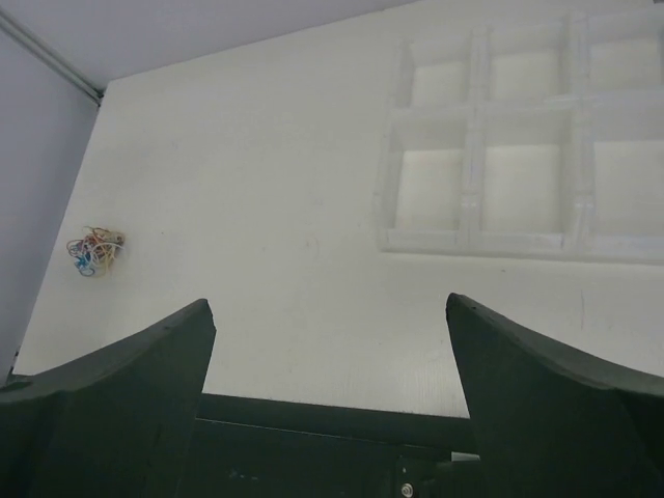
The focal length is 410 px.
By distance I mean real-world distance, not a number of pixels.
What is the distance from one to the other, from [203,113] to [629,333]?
803 mm

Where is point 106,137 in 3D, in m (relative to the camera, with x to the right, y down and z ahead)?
(-0.513, -0.254, 0.902)

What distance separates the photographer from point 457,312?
5.46 inches

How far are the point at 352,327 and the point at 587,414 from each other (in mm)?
516

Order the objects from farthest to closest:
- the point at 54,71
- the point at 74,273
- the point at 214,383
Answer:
the point at 54,71 → the point at 74,273 → the point at 214,383

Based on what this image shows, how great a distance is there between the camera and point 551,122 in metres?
0.52

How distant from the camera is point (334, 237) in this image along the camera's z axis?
2.092 ft

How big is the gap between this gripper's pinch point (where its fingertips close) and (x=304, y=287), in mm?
477

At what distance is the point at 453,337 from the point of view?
142mm

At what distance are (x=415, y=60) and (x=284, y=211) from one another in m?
0.33

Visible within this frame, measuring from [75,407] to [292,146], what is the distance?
2.258 ft

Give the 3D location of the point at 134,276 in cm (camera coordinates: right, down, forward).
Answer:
(-36.8, 4.7, 73.8)

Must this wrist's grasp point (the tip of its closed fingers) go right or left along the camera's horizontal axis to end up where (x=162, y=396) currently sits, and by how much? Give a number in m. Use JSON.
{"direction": "left", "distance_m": 0.042}

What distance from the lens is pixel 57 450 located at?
64 millimetres

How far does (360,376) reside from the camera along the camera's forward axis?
1.799 ft

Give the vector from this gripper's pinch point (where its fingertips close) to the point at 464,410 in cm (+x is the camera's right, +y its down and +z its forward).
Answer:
(16.0, 17.9, 34.6)

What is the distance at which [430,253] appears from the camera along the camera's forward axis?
0.58m

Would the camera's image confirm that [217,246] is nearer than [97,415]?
No

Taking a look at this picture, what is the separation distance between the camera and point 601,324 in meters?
0.48

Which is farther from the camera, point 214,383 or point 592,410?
point 214,383

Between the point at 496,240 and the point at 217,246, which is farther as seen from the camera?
the point at 217,246

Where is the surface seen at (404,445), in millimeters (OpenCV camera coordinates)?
(84, 236, 488)

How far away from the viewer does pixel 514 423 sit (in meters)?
0.10

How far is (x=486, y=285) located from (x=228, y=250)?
41.5cm

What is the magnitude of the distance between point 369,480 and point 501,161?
456 mm

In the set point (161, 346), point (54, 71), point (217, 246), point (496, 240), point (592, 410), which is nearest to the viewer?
point (592, 410)

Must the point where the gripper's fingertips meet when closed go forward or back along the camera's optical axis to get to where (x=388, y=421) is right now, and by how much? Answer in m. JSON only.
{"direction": "forward", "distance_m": 0.367}
